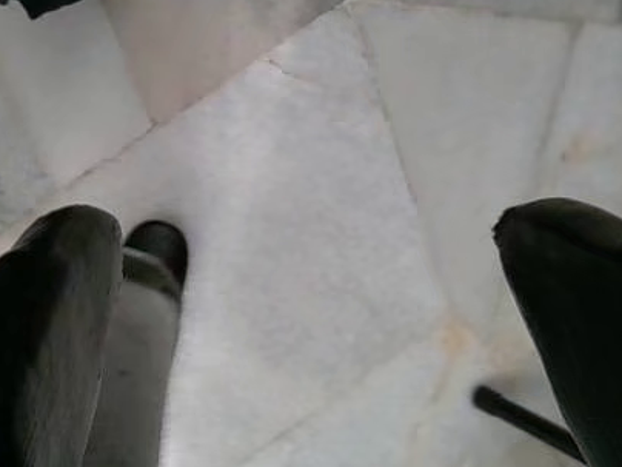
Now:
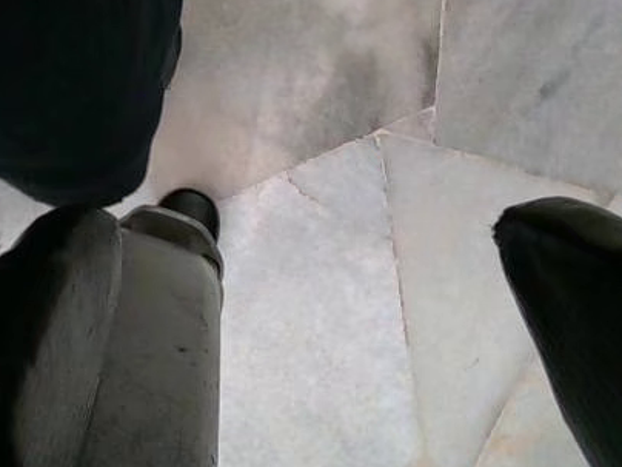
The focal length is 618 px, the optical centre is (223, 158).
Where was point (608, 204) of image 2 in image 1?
[578, 35]
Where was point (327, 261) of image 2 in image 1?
[322, 134]
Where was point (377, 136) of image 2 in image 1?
[348, 4]
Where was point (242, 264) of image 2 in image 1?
[239, 151]
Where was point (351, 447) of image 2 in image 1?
[379, 312]
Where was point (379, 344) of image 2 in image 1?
[387, 206]
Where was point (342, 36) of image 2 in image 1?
out of view
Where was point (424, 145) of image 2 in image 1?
[393, 6]
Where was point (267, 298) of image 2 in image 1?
[271, 180]
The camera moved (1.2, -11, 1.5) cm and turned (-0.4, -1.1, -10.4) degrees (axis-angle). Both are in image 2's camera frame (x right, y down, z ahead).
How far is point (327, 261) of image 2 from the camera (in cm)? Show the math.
Match in image 1: (322, 134)
Lens distortion: small
Without the rotation = (322, 134) rotated by (0.4, 1.1, 10.4) degrees = (337, 149)
Shift in y = 149 - 261 = -112 px
Pixels from centre = 149 - 158 = -9 px
Depth = (focal length · move down - pixels from centre · move ahead) / shift = (618 · (-11) - (-9) · 1.5) / (-112) = (-6798 - (-13.5)) / (-112) = -6784.5 / (-112) = 60.6 cm
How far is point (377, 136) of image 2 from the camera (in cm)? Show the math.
Match in image 1: (348, 4)
Lens distortion: small
Without the rotation = (348, 4) rotated by (0.4, 1.1, 10.4) degrees = (387, 25)
Shift in y = 25 - 136 = -111 px
Pixels from centre = 25 - 158 = -133 px
Depth = (focal length · move down - pixels from centre · move ahead) / shift = (618 · (-11) - (-133) · 1.5) / (-111) = (-6798 - (-199.5)) / (-111) = -6598.5 / (-111) = 59.4 cm
